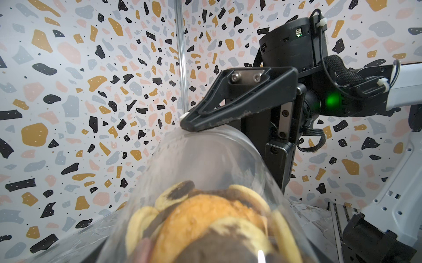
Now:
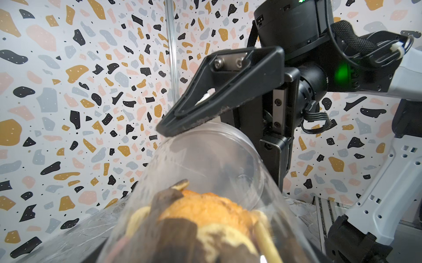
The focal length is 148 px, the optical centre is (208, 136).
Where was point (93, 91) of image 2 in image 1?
[110, 99]
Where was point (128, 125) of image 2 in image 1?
[140, 131]
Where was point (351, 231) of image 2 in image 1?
[368, 230]
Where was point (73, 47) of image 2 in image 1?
[95, 60]
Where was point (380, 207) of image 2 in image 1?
[399, 203]
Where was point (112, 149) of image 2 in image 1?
[125, 153]
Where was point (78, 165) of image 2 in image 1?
[94, 167]
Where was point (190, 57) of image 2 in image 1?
[199, 67]
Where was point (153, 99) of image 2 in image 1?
[163, 107]
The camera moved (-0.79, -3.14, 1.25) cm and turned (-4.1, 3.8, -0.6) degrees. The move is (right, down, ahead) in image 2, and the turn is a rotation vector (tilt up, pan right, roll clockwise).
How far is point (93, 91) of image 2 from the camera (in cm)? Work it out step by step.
Match in image 1: (110, 99)
Lens distortion: small
Corrected for the turn = (110, 99) rotated by (4.1, -3.8, 0.6) degrees = (93, 84)
Disparity in y = 84 - 91 = -7 px, too small to triangulate
Estimated depth ~ 53.6 cm
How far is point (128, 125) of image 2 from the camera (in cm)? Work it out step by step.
Match in image 1: (140, 131)
Lens distortion: small
Corrected for the turn = (140, 131) rotated by (4.1, -3.8, 0.6) degrees = (127, 119)
Disparity in y = 119 - 125 = -6 px, too small to triangulate
Estimated depth ~ 65.9 cm
